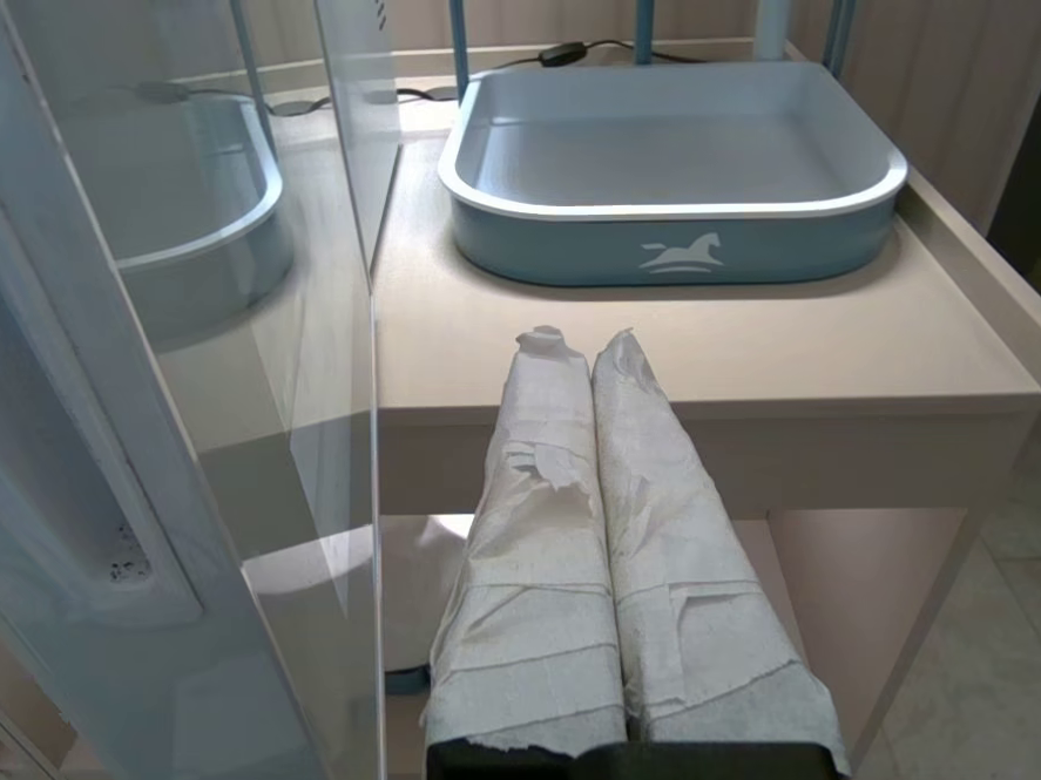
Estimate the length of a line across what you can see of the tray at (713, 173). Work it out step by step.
Physical size: about 33.3 cm
Edge pixels: (443, 182), (907, 168)
Size in the image = sqrt((907 - 443)^2 + (182 - 168)^2) = 464 px
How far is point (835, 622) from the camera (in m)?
0.781
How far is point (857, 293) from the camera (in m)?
0.526
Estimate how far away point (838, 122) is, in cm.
66.9
